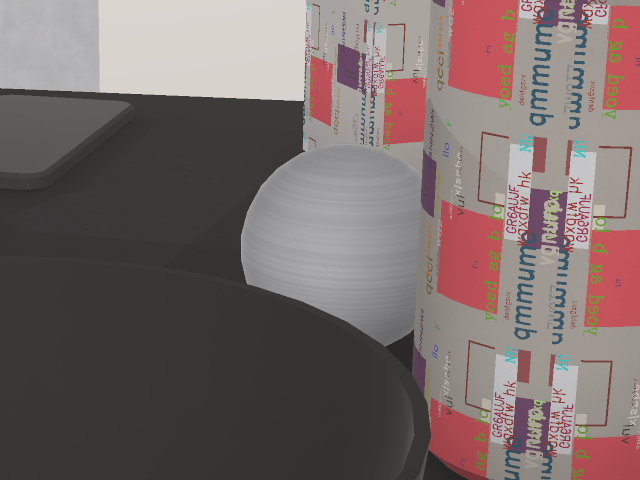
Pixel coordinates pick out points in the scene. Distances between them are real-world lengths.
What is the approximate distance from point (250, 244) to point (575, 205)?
134 millimetres

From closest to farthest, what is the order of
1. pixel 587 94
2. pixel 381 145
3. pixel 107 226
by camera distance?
pixel 587 94 < pixel 107 226 < pixel 381 145

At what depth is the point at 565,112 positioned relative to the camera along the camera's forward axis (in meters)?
0.356

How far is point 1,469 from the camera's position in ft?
1.163

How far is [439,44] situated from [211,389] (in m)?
0.104

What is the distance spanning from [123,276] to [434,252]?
8.3 cm

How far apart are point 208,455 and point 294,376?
29 mm

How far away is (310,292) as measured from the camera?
453 mm

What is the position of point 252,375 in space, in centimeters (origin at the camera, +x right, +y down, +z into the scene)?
(-1.5, 3.1, 34.4)

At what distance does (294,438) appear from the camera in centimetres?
33.2

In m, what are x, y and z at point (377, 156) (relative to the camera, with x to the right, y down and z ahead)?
(0.018, -0.026, 0.467)

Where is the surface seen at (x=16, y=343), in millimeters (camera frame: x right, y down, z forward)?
(-73, 25, 362)

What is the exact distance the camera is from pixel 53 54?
4.066 metres

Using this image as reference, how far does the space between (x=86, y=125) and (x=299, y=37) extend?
1.246 metres

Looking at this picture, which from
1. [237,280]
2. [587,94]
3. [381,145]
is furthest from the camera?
[381,145]

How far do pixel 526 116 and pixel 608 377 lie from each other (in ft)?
0.225

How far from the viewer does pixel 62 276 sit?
1.184ft

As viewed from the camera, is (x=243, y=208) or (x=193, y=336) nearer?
(x=193, y=336)

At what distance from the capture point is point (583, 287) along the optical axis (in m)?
0.367

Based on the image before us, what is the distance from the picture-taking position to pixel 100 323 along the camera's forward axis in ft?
1.186

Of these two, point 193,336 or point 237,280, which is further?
point 237,280

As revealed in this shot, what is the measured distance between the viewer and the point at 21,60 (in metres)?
4.089
